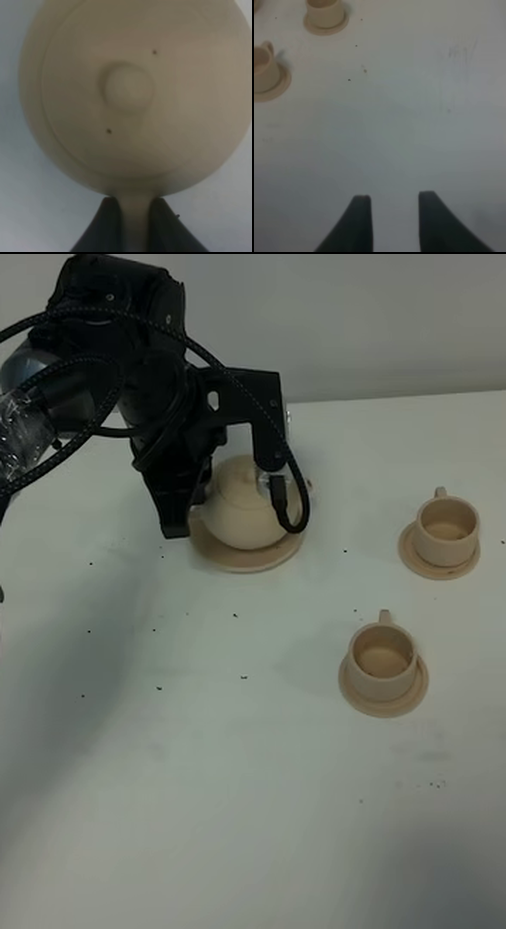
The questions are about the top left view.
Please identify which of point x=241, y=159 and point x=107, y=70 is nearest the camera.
point x=107, y=70
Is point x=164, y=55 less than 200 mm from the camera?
yes
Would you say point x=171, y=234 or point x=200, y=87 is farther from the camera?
point x=200, y=87
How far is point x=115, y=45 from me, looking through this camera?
127 mm
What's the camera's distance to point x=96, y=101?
135 mm
